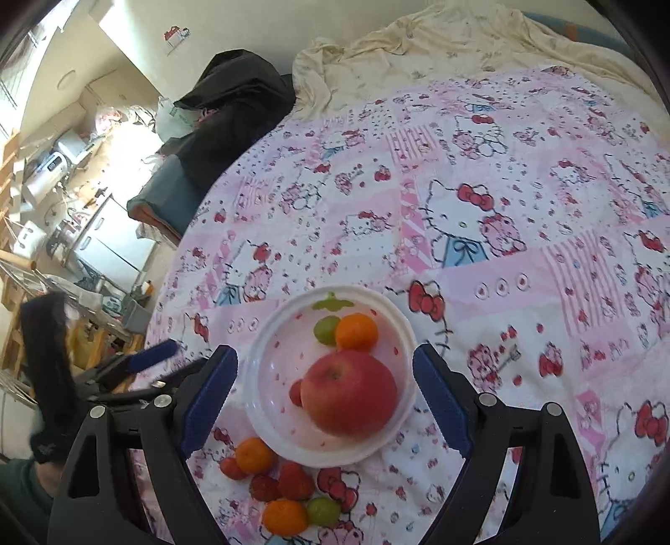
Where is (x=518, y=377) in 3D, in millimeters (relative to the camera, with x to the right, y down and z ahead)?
(167, 85, 164)

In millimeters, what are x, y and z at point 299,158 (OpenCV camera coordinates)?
(-58, -274, 545)

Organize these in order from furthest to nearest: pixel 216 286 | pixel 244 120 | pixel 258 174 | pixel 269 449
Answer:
pixel 244 120, pixel 258 174, pixel 216 286, pixel 269 449

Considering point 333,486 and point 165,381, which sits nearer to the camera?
point 165,381

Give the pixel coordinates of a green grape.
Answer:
[323, 510]

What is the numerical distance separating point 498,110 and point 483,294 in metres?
0.401

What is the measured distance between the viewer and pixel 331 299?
11.79 inches

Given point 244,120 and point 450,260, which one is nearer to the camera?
point 450,260

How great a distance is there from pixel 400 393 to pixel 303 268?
0.675 ft

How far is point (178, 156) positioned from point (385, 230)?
57.6 centimetres

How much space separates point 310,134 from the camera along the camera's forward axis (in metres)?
0.628

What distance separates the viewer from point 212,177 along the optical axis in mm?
611

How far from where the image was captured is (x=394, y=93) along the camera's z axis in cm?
56.8

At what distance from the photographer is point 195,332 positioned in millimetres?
369

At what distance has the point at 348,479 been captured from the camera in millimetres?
189

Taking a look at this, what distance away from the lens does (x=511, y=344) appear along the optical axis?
0.178m

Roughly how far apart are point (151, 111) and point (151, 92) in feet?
0.855

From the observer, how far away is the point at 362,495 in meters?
0.173
